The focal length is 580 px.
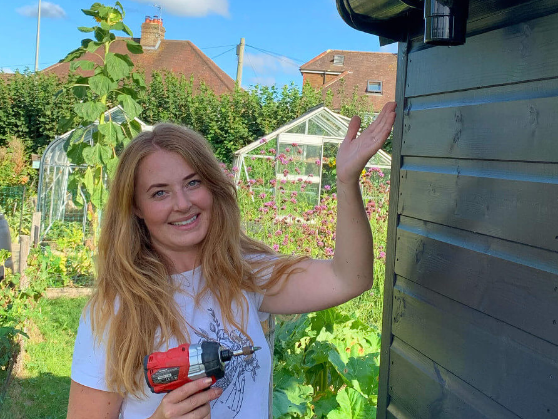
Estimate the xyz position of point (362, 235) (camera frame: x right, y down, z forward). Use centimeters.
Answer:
(28, 9, 195)

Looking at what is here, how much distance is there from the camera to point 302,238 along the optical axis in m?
6.67

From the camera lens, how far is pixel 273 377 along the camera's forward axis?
3950mm

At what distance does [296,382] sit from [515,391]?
8.04 ft

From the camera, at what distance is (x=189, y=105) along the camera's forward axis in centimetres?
1899

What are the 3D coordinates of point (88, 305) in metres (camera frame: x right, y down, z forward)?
(-0.66, 0.33, 2.01)

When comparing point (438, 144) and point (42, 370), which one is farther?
point (42, 370)

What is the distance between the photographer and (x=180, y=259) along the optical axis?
217 centimetres

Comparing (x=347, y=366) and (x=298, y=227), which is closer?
(x=347, y=366)

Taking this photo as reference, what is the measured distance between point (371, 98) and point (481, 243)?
32568mm

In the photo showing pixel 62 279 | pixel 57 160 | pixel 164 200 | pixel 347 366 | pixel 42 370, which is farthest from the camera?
pixel 57 160

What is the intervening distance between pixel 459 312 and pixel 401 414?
24.8 inches

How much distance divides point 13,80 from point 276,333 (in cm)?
1725

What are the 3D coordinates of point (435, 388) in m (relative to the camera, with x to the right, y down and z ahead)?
(0.56, 0.63, 2.05)

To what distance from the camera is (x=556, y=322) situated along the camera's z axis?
4.86ft

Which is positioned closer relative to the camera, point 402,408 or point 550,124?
point 550,124

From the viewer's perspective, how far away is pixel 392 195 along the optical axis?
7.81ft

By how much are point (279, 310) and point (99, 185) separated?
20.4 feet

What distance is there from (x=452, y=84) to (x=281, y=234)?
512cm

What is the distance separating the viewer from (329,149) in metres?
14.6

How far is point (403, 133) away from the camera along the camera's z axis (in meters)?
2.29

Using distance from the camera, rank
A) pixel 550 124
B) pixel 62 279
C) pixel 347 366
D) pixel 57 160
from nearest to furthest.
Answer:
1. pixel 550 124
2. pixel 347 366
3. pixel 62 279
4. pixel 57 160

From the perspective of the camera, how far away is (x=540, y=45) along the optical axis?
1.55 meters
